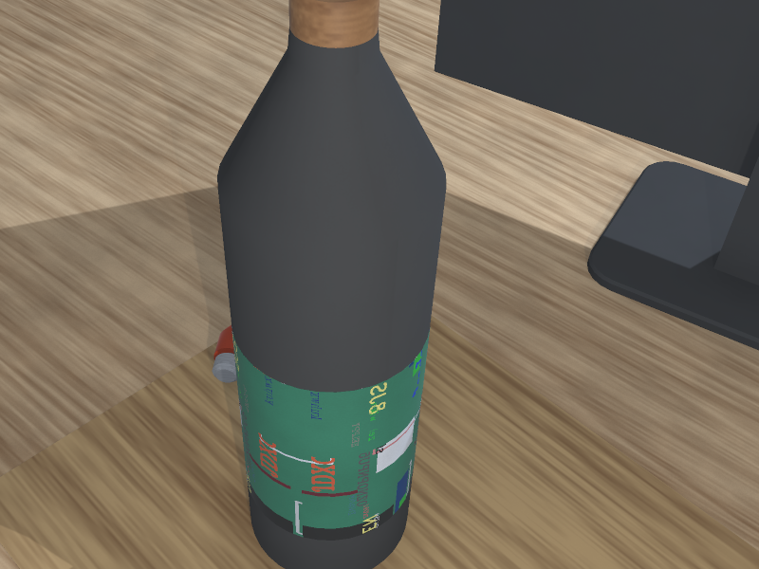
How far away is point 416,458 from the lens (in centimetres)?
53.9

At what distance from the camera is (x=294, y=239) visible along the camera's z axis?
1.048ft

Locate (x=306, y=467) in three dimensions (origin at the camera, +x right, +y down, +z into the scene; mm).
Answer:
(-33, 82, 411)

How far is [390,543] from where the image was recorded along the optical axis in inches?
19.06

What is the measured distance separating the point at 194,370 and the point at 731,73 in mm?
397

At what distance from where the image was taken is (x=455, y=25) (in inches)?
26.79

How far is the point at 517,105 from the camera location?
2.692 feet

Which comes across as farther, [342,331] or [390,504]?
[390,504]

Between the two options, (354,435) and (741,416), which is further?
(741,416)

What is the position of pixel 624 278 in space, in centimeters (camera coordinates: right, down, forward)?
(17.4, -0.4, 64.6)

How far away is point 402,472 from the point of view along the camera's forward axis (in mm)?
445

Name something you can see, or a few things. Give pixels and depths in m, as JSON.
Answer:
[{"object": "bottle", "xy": [330, 290], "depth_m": 0.333}]

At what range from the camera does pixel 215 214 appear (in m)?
0.692

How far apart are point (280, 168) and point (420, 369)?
128mm

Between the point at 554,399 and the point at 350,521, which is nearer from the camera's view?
the point at 350,521

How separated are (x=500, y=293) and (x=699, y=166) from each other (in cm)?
24.4

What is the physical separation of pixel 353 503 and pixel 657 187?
1.362ft

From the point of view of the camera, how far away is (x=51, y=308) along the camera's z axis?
2.015ft
